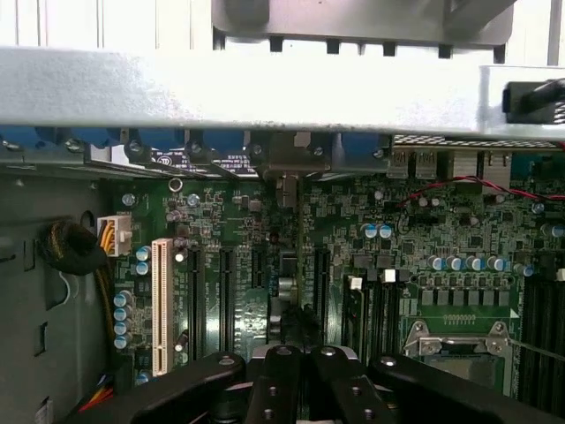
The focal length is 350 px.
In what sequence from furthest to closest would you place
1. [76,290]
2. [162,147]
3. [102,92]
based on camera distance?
[76,290] → [162,147] → [102,92]

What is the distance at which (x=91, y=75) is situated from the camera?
0.07 metres

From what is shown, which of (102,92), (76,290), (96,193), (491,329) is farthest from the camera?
(491,329)

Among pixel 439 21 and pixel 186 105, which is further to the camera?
pixel 439 21

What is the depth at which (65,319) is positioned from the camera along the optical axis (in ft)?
0.61

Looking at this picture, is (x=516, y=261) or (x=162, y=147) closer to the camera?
(x=162, y=147)

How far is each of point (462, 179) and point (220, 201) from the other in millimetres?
146

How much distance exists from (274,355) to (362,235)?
5.44 inches

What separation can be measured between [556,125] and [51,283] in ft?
0.69

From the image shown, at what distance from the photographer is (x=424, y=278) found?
0.756 ft

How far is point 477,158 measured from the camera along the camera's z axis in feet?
0.66

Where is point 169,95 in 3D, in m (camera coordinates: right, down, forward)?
(-0.024, -0.026, 0.074)

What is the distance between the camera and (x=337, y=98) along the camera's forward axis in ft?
0.25

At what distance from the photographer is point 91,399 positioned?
192 mm

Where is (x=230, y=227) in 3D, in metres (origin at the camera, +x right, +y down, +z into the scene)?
(-0.033, 0.007, 0.226)

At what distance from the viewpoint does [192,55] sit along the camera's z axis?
0.07 meters

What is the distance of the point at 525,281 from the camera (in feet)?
0.76

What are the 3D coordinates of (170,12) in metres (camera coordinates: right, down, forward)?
(-0.076, -0.139, 0.235)

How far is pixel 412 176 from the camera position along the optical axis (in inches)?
8.46

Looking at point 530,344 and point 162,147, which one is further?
point 530,344

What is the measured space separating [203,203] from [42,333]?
0.11 m

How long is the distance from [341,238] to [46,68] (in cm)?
18.5

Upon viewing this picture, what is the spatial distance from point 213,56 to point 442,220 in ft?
0.66
